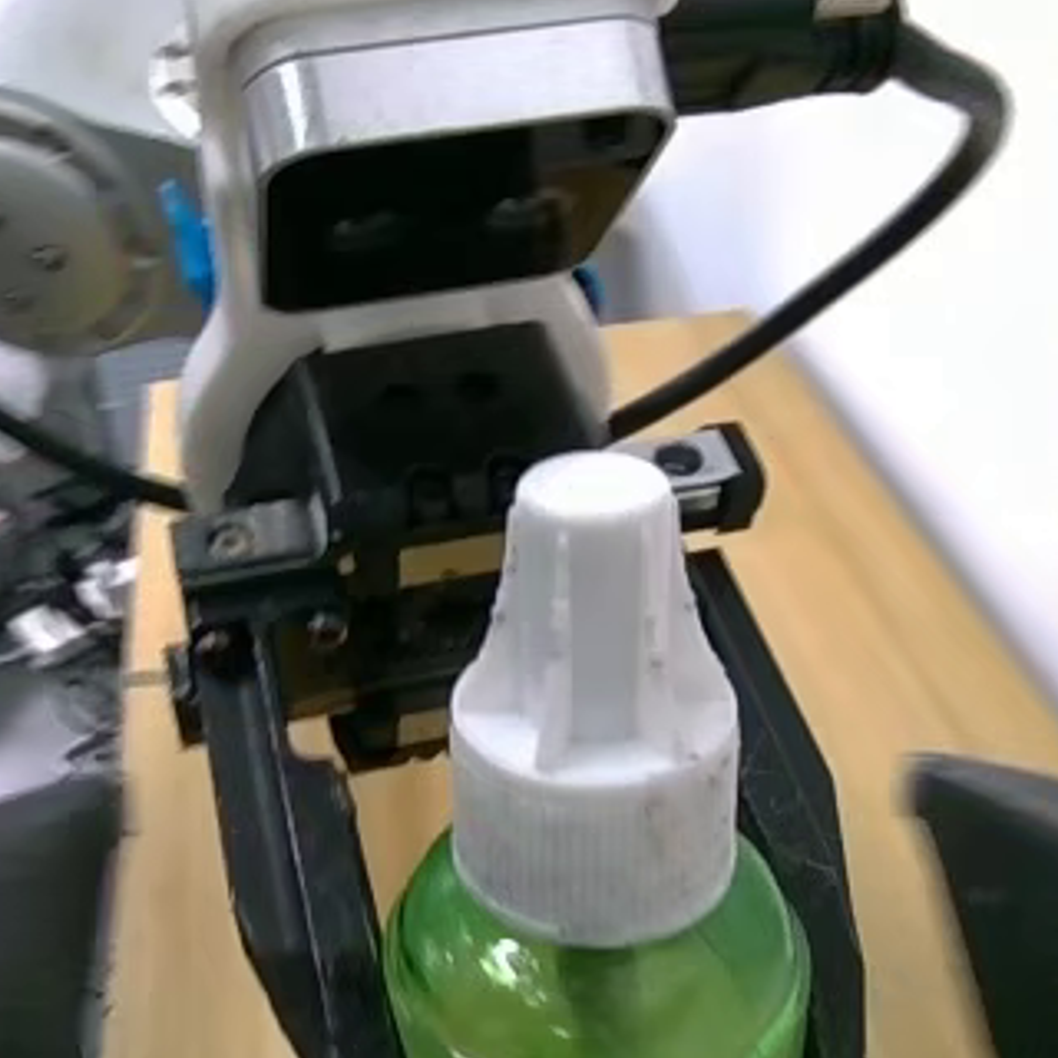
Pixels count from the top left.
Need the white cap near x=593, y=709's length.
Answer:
4.1 centimeters
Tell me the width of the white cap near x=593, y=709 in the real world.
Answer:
2.3 centimeters
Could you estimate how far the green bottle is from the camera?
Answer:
11.2 centimeters
